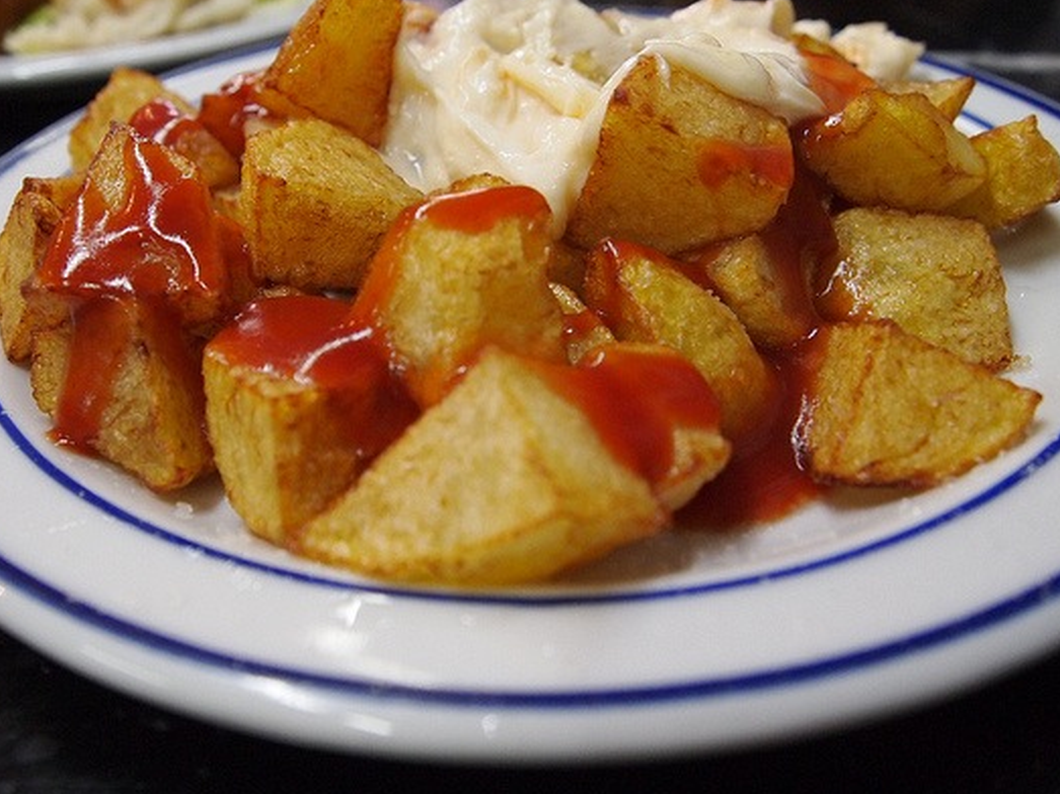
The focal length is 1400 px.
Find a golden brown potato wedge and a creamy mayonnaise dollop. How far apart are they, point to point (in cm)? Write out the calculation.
Golden brown potato wedge: at (491, 487), depth ≈ 15.7 cm
Creamy mayonnaise dollop: at (572, 67), depth ≈ 22.6 cm
Gap across the image ≈ 6.3 cm
Depth gap = 22.6 − 15.7 = 6.9 cm
Distance = √(gap across the image² + depth gap²) = √(6.3² + 6.9²) = 9.3 cm
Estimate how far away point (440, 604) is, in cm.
15.7
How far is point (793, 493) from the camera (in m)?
0.183
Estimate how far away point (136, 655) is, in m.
0.152
